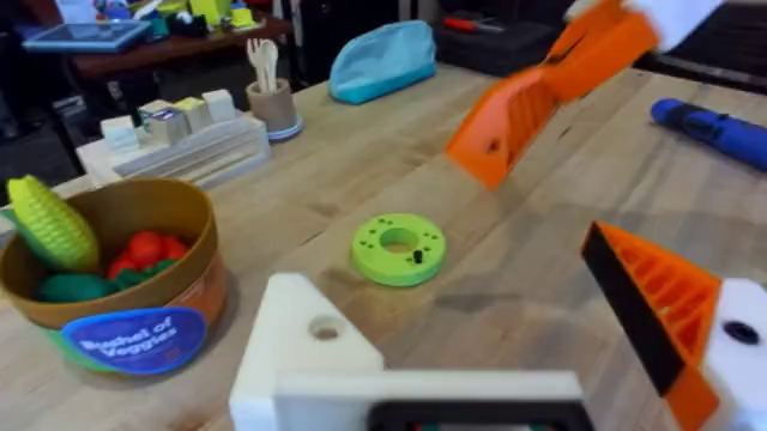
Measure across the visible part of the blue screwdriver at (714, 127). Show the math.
Physical size: about 4.3 cm
Edge pixels: (706, 145), (720, 114)
Apparent size = sqrt((720 - 706)^2 + (145 - 114)^2) = 34 px
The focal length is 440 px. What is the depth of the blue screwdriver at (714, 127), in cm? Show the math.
Distance = focal length * physical size / apparent size = 440 * 4.3 / 34 = 55.6 cm
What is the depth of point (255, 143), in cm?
55.7
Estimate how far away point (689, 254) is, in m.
0.423
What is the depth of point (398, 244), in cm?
43.3
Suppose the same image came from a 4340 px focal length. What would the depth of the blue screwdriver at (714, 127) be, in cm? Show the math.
Distance = focal length * physical size / apparent size = 4340 * 4.3 / 34 = 548.9 cm
